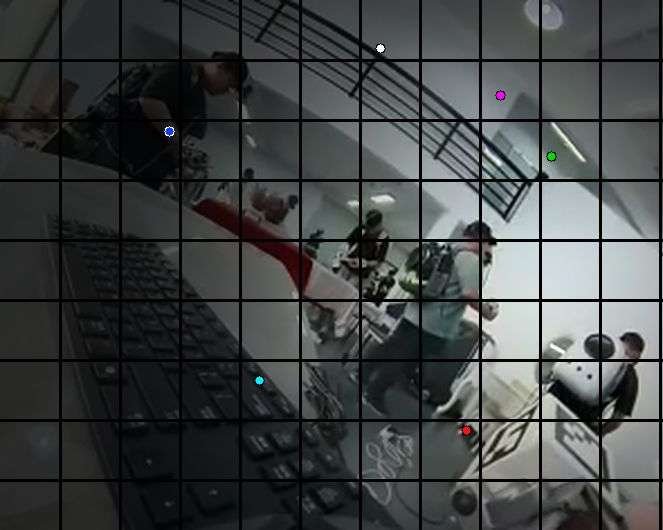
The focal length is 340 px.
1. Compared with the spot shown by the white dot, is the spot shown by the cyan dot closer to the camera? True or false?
True.
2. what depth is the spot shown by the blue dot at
5.5 ft.
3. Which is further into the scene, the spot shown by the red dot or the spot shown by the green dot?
The spot shown by the green dot.
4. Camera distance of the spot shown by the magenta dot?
18.8 ft.
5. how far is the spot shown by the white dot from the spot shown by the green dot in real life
12.7 ft.
